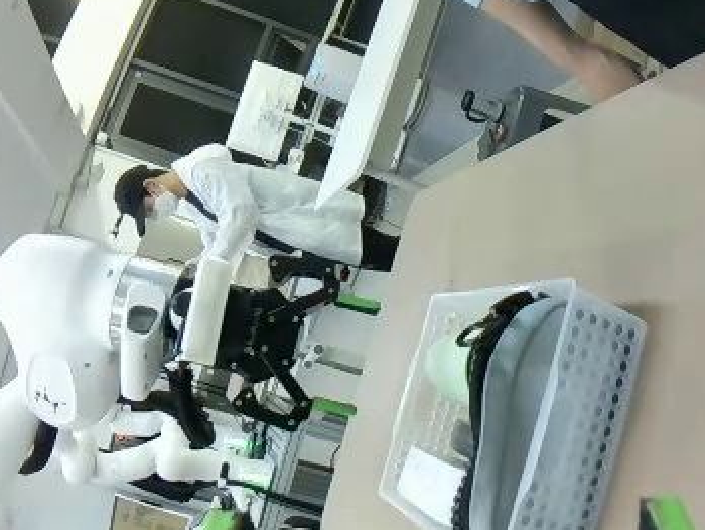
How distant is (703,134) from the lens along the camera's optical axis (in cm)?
54.2

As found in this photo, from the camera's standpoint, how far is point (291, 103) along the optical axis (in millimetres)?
3716

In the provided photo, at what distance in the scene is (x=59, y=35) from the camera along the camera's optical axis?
186.50 inches

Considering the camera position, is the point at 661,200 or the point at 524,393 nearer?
the point at 524,393

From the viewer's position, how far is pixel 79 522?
4.25m

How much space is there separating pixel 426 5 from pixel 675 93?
1135 millimetres

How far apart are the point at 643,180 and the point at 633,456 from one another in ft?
0.86

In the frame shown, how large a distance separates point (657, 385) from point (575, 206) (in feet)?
1.04

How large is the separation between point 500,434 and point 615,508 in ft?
0.36

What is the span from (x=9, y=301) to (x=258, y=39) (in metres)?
4.71

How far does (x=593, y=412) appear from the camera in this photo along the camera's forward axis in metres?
0.48

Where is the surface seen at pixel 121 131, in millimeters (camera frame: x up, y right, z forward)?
(949, -1638, 5000)

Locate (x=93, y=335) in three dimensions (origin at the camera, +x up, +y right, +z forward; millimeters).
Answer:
(-51, -195, 528)

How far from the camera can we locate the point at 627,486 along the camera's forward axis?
19.60 inches

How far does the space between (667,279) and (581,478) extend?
0.574 feet

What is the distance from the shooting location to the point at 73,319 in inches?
20.76

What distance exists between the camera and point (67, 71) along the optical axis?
15.759 feet

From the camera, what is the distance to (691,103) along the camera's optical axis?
1.884 ft

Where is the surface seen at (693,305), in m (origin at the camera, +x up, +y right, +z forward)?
(-0.027, 0.247, 0.494)
